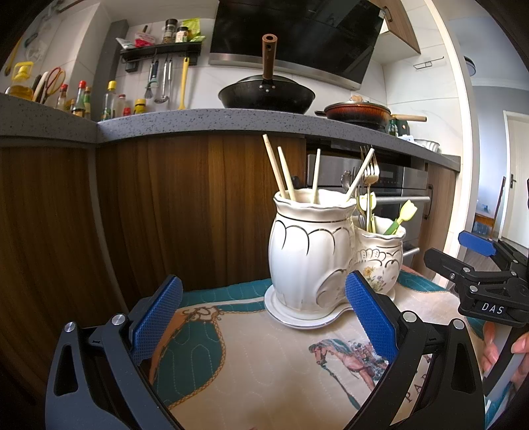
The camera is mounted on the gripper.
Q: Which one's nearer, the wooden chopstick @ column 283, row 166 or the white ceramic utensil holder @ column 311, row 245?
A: The nearer one is the white ceramic utensil holder.
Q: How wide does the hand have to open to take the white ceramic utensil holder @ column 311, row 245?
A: Around 8.5 cm across.
